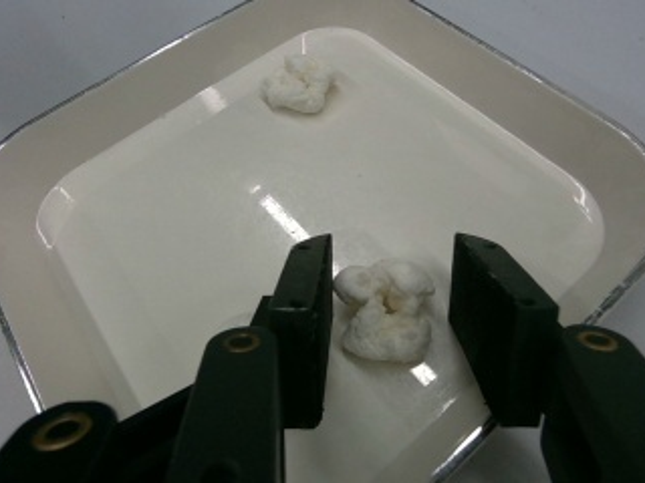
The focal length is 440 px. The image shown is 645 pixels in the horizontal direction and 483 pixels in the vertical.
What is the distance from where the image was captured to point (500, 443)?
0.095m

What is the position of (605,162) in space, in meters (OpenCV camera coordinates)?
(0.076, -0.021, 0.112)

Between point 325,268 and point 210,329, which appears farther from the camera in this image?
point 210,329

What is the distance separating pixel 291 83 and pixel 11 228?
0.315ft

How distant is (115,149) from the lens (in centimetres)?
15.6

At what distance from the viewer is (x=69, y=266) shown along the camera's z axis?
0.441 ft

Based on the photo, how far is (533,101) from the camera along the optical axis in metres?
0.123

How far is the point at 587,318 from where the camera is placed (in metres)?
0.086

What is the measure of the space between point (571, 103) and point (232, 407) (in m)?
0.116

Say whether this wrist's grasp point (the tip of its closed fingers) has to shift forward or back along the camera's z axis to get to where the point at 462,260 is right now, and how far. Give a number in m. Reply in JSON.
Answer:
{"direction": "back", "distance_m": 0.027}

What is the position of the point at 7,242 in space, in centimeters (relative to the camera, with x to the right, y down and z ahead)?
(-9.0, 0.0, 13.2)

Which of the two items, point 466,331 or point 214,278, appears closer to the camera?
point 466,331

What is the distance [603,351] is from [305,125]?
0.372 ft

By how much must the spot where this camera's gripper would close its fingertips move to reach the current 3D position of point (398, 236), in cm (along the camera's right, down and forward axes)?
(0.4, -0.8, 1.0)

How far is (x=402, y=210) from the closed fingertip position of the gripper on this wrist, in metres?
0.022

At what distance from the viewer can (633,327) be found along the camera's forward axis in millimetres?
103

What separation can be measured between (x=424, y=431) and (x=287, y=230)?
0.065m

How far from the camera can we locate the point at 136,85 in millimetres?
151

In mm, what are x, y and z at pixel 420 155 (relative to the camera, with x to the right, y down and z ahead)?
(31, -27, 134)

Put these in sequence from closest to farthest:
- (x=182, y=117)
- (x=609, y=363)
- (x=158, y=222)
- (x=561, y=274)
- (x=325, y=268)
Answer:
(x=609, y=363) < (x=325, y=268) < (x=561, y=274) < (x=158, y=222) < (x=182, y=117)

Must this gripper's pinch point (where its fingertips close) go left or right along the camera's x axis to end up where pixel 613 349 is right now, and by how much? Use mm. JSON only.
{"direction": "right", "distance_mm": 24}

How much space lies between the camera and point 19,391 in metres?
0.119

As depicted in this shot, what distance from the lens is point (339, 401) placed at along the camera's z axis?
0.103 meters

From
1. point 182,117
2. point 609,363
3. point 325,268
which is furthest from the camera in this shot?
point 182,117

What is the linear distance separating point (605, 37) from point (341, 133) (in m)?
0.105

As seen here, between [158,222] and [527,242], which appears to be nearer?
[527,242]

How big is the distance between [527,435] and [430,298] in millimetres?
38
